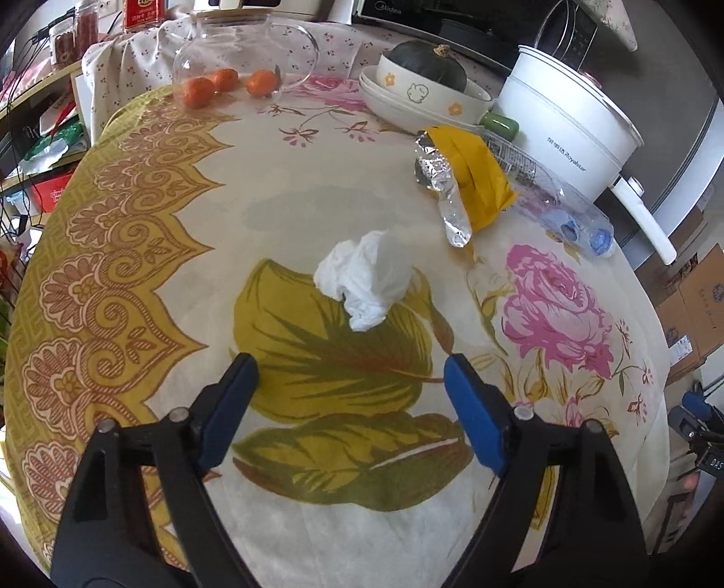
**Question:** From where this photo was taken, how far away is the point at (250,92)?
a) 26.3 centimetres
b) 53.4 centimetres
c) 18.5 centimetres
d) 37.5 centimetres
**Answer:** a

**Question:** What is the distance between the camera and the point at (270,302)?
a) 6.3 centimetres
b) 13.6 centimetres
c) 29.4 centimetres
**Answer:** b

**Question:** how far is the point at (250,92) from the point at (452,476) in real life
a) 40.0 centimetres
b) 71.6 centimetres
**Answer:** a

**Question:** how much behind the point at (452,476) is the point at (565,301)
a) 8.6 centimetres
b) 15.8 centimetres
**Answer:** a

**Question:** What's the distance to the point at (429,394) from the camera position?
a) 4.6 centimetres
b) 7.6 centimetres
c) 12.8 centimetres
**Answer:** c

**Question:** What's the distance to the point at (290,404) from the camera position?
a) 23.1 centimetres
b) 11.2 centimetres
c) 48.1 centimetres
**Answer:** b

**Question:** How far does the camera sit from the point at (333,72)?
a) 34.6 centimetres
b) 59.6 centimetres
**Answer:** a

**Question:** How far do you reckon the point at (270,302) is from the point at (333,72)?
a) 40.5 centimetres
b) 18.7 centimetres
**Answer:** a

